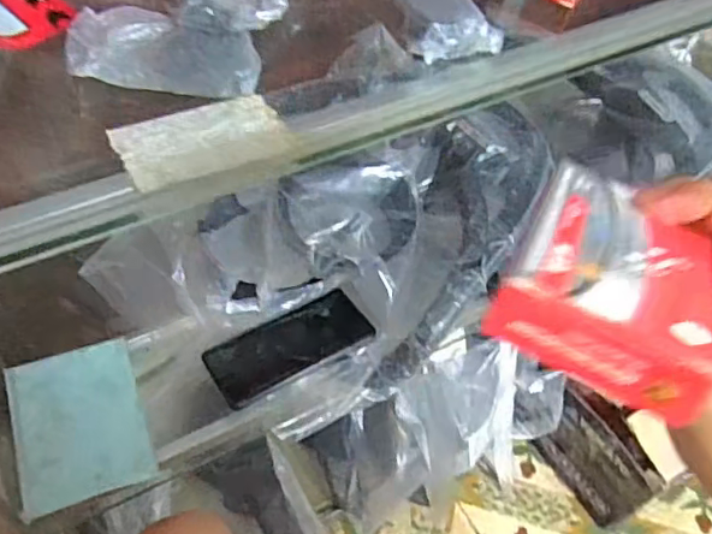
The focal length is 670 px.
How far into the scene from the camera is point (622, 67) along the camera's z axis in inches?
35.07

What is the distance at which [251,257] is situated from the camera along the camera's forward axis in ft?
2.317

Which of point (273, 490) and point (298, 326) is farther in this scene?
point (273, 490)

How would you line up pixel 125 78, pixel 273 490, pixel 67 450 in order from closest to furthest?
pixel 125 78 → pixel 67 450 → pixel 273 490

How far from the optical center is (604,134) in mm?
863

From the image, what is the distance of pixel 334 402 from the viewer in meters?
0.669

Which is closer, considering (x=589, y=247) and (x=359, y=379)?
(x=589, y=247)

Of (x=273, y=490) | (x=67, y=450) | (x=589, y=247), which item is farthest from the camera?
(x=273, y=490)

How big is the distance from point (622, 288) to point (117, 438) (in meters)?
0.547

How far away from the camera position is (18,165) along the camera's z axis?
1.299ft

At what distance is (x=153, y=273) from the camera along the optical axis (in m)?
0.714

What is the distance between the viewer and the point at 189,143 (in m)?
0.350

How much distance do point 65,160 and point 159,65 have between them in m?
0.106

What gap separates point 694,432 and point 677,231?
7.1 cm

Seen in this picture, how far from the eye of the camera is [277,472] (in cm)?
93.5

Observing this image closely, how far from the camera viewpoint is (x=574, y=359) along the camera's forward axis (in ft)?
0.613

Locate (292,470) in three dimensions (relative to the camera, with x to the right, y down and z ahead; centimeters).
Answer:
(-9.1, 28.7, 95.5)

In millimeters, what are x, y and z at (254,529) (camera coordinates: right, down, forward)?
(-142, 361, 928)

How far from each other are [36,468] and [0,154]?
0.325 m

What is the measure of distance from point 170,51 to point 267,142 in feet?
0.252

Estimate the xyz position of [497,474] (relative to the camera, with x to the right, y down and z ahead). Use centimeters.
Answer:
(20.3, 30.3, 102.1)

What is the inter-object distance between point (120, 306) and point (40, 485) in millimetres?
201

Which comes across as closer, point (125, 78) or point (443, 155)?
point (125, 78)
